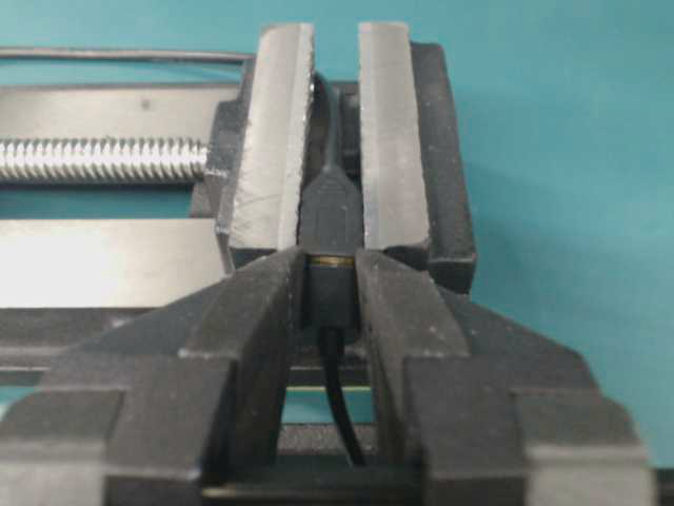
Operator: Work out how far the fixed female connector near (x=333, y=208) is from the camera's viewpoint. Report lengths in centimetres.
Robot: About 19.7 centimetres.
Operator: Give an estimate of the distance between the fixed female connector near (x=333, y=208) and the spot at (x=68, y=237). Report lengths in centimetres.
Robot: About 9.6 centimetres.
Operator: Tell me the distance from the viewpoint to the spot at (x=68, y=237). Report lengths in centimetres.
Robot: About 23.1 centimetres.
Operator: need distance the spot at (x=441, y=164) to the spot at (x=509, y=83)
Report lengths in centimetres.
Robot: About 15.1 centimetres.
Operator: What's the spatial distance between the spot at (x=166, y=485) and the spot at (x=169, y=199) (centimetres)?
Robot: About 23.0 centimetres.
Operator: So how much further back is the spot at (x=169, y=199) than the spot at (x=166, y=485), then (centimetres)?
Robot: About 21.9 centimetres.
Operator: Work out how far the spot at (x=411, y=55) is from the camera's viewpoint. Report lengths in centimetres.
Robot: About 26.7 centimetres.
Operator: Does the camera see the spot at (x=441, y=164) at a greater distance than the spot at (x=292, y=473)? (yes/no)
Robot: Yes.
